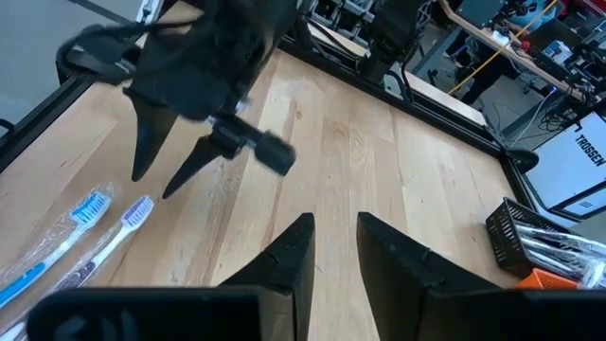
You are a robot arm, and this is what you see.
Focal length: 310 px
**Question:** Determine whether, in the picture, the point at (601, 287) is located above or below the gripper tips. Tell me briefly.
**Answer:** The point at (601, 287) appears below the gripper tips in the picture.

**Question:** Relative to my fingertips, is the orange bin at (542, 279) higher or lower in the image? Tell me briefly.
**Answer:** The orange bin at (542, 279) is lower in the image.

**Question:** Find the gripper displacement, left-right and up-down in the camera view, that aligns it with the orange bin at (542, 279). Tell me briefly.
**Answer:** About 30.1 centimetres right and 21.6 centimetres down.

